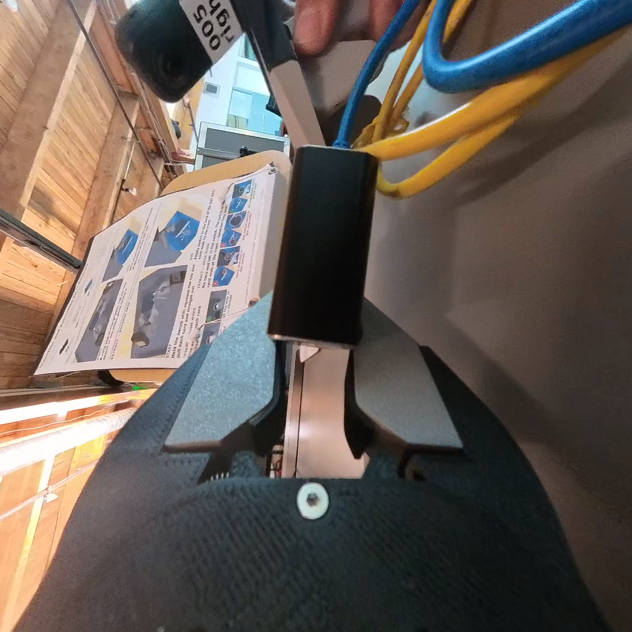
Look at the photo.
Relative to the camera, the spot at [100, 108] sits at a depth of 12.6 feet.
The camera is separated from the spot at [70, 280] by 11.6 feet.
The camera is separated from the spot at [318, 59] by 0.5 feet.
